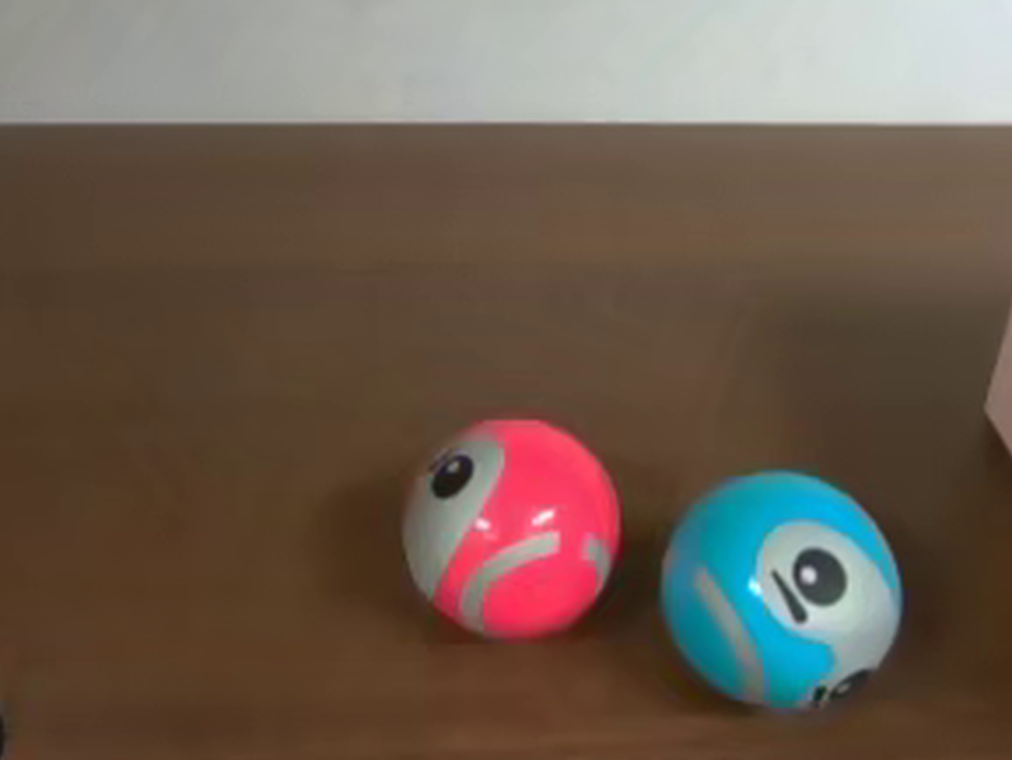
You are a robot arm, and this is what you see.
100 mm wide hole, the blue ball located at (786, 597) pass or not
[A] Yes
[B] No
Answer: A
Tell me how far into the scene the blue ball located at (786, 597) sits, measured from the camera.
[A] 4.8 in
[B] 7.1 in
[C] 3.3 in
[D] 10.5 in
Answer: D
